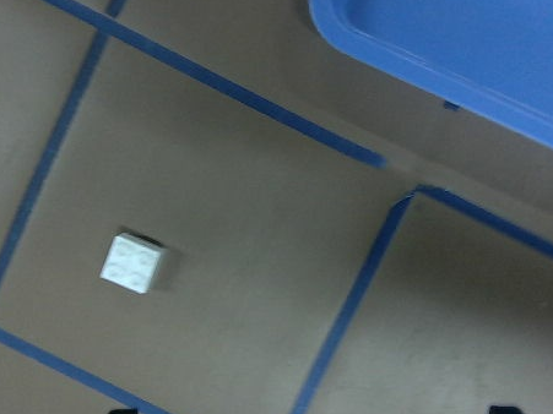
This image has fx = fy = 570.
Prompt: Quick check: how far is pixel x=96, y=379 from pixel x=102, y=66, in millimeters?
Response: Straight line: 222 mm.

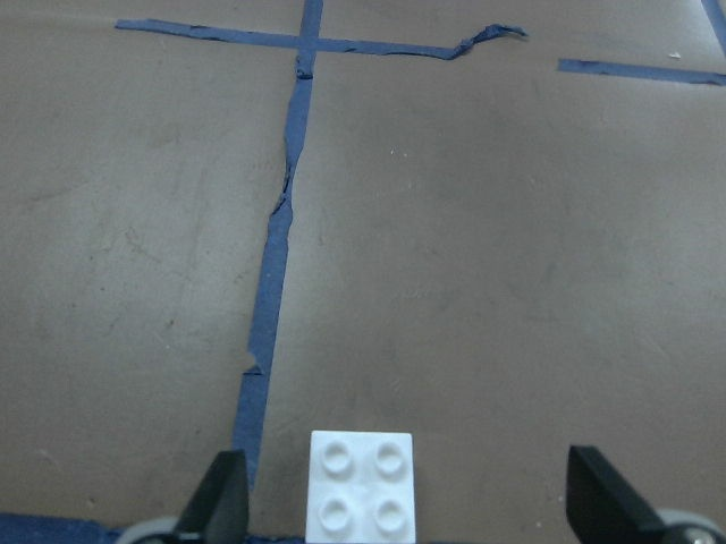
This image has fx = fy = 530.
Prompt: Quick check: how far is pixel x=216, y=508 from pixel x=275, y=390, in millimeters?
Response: Straight line: 74 mm.

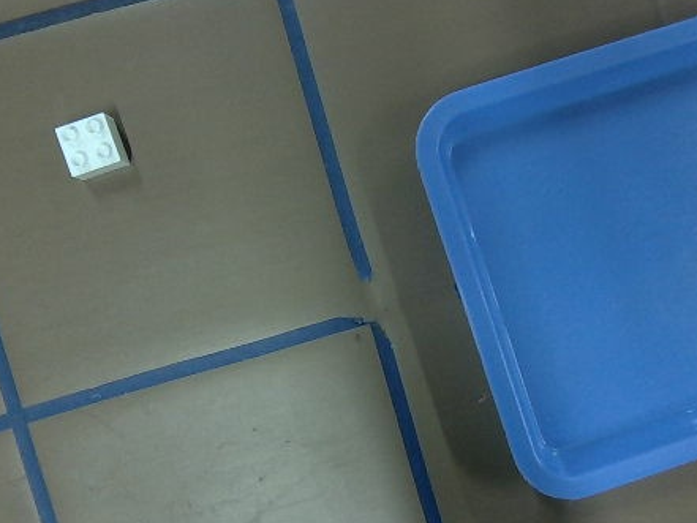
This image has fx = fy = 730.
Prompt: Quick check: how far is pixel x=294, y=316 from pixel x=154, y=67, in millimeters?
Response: Straight line: 186 mm.

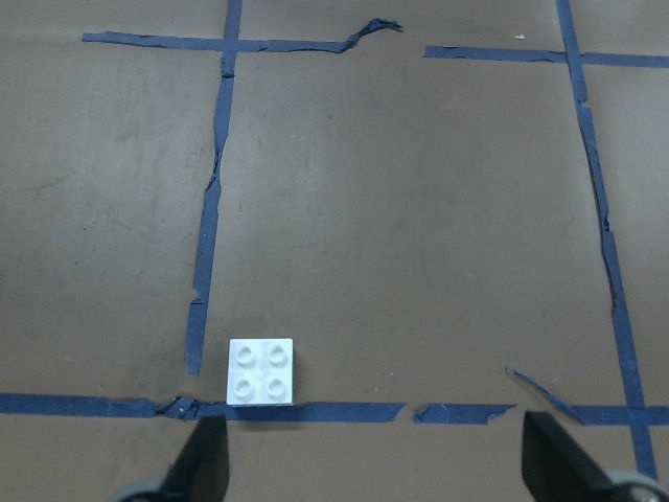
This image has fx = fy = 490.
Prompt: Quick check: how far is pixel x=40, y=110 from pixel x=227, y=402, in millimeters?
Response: Straight line: 227 mm.

